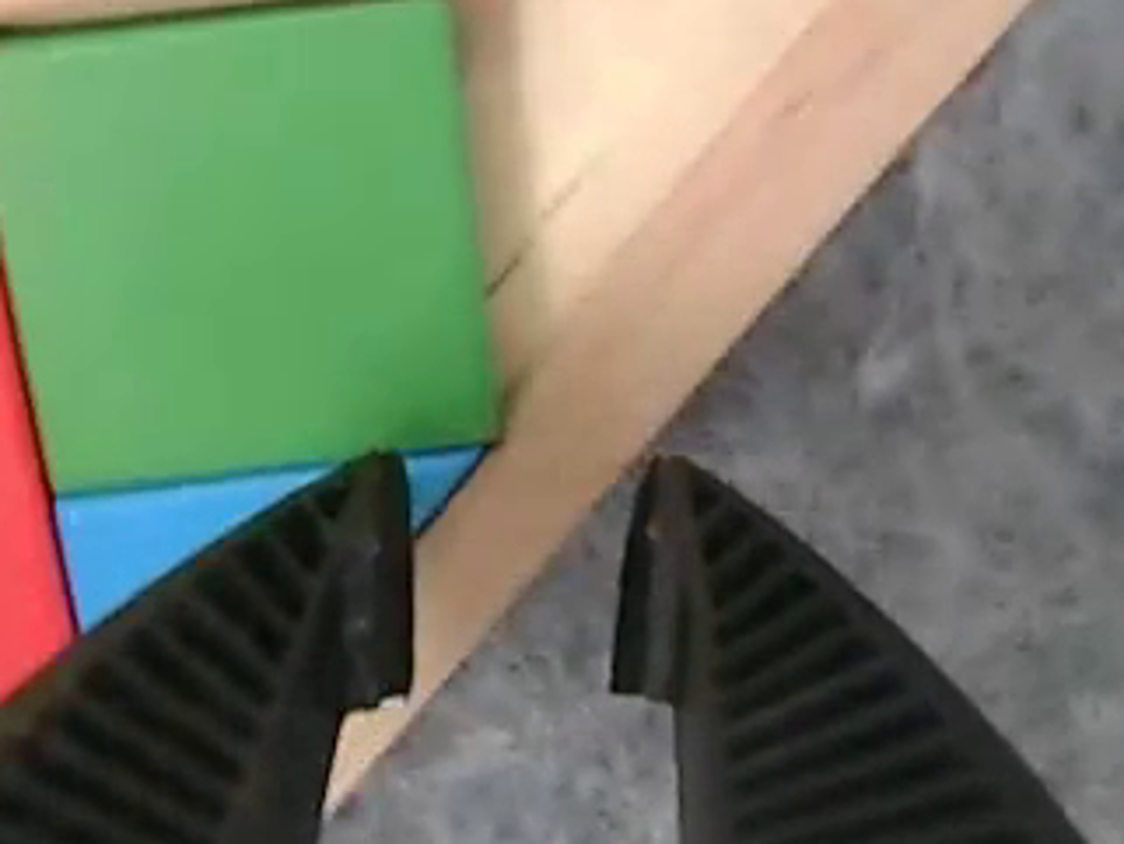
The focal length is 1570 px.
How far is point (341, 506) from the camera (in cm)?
12.0
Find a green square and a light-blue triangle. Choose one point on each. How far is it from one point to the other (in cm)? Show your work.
Green square: at (229, 190), depth ~ 11.9 cm
Light-blue triangle: at (134, 537), depth ~ 12.6 cm
Offset across the image ~ 2.9 cm
Depth offset = 12.6 - 11.9 = 0.7 cm
Total distance = sqrt(offset across the image**2 + depth offset**2) = sqrt(2.9**2 + 0.7**2) = 3.0 cm
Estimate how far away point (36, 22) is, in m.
0.116
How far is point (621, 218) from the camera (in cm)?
13.2
